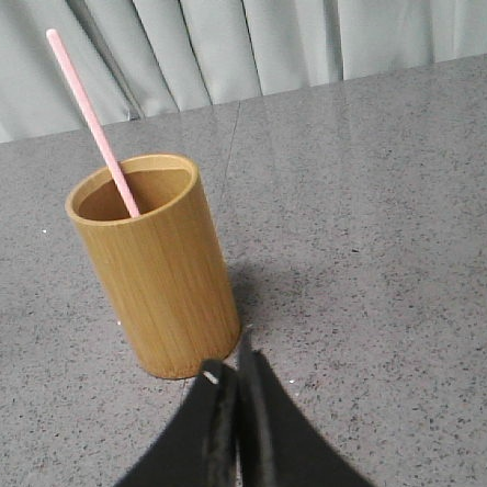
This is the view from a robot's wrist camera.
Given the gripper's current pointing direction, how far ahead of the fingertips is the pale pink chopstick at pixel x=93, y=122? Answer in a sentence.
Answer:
The forward distance from the fingertips along the gripper's pointing direction to the pale pink chopstick at pixel x=93, y=122 is 24.5 cm.
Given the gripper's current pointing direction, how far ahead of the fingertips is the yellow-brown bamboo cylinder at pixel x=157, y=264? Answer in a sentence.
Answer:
The forward distance from the fingertips along the gripper's pointing direction to the yellow-brown bamboo cylinder at pixel x=157, y=264 is 18.9 cm.
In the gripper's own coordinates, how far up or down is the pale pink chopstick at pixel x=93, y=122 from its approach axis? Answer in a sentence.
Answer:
The TCP, moving up or down in the end effector's frame to center on the pale pink chopstick at pixel x=93, y=122, needs to go 2.7 cm up.
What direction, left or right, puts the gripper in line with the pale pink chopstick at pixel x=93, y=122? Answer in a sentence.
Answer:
Aligning the TCP with the pale pink chopstick at pixel x=93, y=122 requires a shift to the left.
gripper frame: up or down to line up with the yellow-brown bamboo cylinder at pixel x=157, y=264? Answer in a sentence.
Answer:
In the gripper frame, the vertical direction toward the yellow-brown bamboo cylinder at pixel x=157, y=264 is down.
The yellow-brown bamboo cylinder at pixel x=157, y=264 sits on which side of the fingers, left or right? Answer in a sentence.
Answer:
Aligning the TCP with the yellow-brown bamboo cylinder at pixel x=157, y=264 requires a shift to the left.
